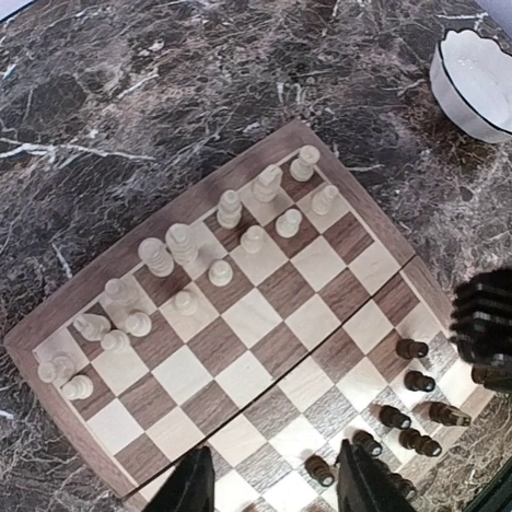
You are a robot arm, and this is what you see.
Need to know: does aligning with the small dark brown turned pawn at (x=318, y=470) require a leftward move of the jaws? nope
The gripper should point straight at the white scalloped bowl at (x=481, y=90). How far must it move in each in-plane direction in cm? Move 24.0 centimeters to the right and 12.6 centimeters up to align with the white scalloped bowl.
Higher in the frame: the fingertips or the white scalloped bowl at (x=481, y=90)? In the frame, the white scalloped bowl at (x=481, y=90) appears higher than the fingertips.
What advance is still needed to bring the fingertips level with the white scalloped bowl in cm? Approx. 33.8 centimeters.
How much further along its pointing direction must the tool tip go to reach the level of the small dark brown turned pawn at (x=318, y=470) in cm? The small dark brown turned pawn at (x=318, y=470) is 8.4 centimeters ahead.
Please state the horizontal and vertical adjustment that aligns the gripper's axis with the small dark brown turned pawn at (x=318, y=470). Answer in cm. The sideways and vertical offset from the gripper's axis to the small dark brown turned pawn at (x=318, y=470) is 3.1 centimeters to the right and 12.7 centimeters down.
